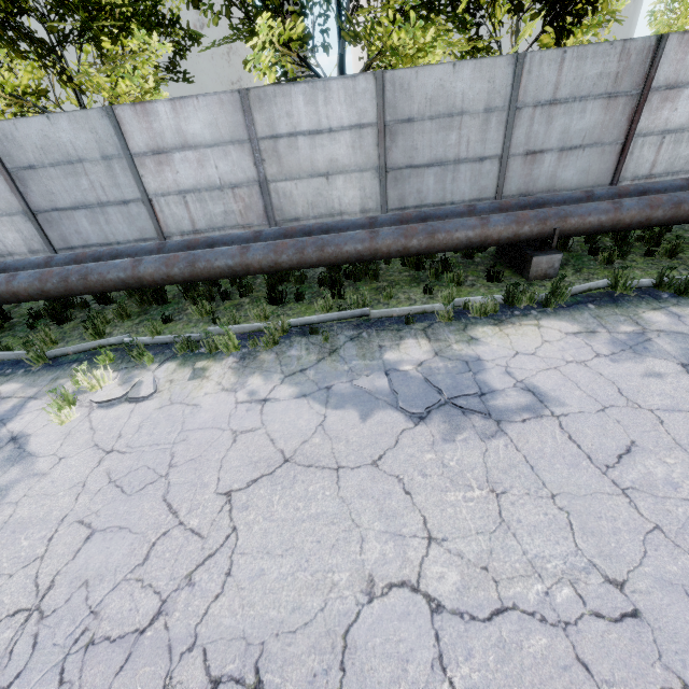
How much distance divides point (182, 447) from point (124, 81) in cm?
1343

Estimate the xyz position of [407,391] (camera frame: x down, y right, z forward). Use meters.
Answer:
(0.62, 0.84, 4.59)

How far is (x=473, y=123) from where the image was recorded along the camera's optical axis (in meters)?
7.77

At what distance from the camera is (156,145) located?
7816 mm

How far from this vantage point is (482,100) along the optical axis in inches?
296

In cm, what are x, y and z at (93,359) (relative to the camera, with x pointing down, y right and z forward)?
(26, -450, 616)

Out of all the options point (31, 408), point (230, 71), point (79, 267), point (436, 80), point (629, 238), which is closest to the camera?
point (31, 408)

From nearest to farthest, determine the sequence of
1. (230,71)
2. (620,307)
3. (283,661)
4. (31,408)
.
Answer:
(283,661), (31,408), (620,307), (230,71)

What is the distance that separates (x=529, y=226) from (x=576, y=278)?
1550 mm

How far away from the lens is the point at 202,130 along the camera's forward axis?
25.3ft

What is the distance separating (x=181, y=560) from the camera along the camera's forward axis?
3148mm

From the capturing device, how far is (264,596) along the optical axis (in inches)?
112

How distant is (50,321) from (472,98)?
33.5 ft

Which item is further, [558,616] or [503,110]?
[503,110]

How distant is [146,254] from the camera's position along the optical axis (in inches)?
281

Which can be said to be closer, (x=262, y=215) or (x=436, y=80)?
(x=436, y=80)

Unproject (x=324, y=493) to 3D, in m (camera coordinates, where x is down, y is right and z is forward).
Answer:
(1.53, -0.20, 3.54)

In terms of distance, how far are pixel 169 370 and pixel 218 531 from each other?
3119mm

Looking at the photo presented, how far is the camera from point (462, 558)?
2920 millimetres

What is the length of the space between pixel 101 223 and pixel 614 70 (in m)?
12.3

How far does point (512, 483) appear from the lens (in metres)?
3.41

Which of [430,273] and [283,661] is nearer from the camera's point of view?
[283,661]

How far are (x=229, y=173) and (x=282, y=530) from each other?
312 inches
